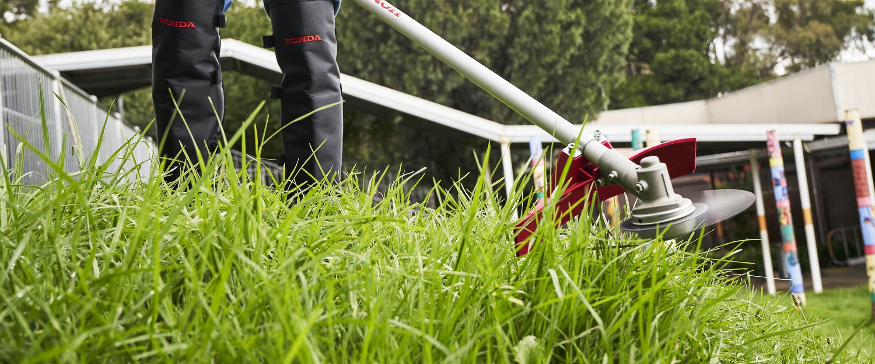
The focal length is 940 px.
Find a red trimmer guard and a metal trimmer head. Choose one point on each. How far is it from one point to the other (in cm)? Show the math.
Red trimmer guard: pixel (587, 178), depth ≈ 172.5 cm
Metal trimmer head: pixel (699, 216), depth ≈ 165.4 cm
Offset in the image plane ≈ 19.8 cm
Depth offset = 172.5 - 165.4 = 7.1 cm
Straight-line distance = sqrt(offset in the image plane^2 + depth offset^2) = sqrt(19.8^2 + 7.1^2) = 21.0 cm
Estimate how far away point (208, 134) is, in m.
1.824
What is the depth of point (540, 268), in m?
1.587
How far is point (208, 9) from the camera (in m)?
1.835
